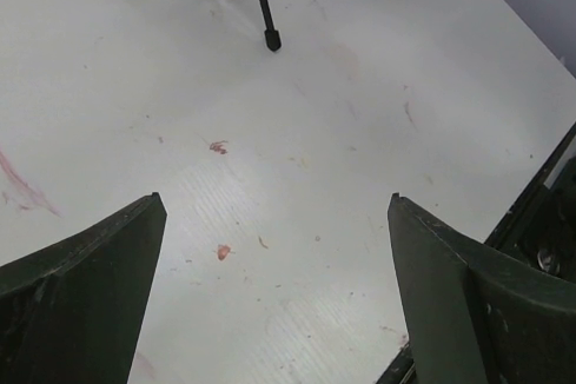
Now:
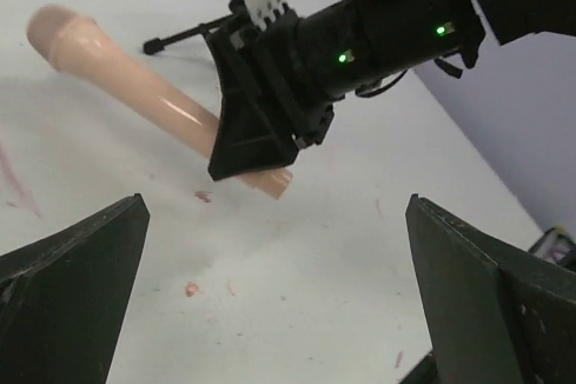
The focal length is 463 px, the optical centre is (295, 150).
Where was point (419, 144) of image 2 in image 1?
[450, 23]
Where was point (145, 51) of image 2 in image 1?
out of view
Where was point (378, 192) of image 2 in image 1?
[407, 94]
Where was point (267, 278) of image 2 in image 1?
[299, 221]
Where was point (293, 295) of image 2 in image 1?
[327, 232]
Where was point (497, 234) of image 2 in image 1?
[541, 112]
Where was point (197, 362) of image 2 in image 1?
[241, 322]
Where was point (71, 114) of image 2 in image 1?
[60, 89]
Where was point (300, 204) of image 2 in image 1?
[324, 130]
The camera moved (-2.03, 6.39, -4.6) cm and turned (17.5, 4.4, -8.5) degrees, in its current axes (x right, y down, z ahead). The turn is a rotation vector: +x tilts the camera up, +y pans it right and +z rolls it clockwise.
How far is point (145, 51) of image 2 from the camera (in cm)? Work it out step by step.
Match in image 1: out of view, so can't triangulate
Depth ≈ 50.0 cm
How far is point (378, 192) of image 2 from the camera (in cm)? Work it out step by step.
Match in image 1: (407, 94)
Lens distortion: small
Corrected for the turn = (407, 94) rotated by (-17.5, -4.4, 8.5) degrees = (368, 251)
Shift in y = 251 − 192 = 59 px
Pixels from centre = 251 − 150 = 101 px
Depth = (focal length × move down − pixels from centre × move ahead) / shift = (463 × 6.39 − 101 × (-4.6)) / 59 = (2958.57 − (-464.6)) / 59 = 3423.17 / 59 = 58.0 cm
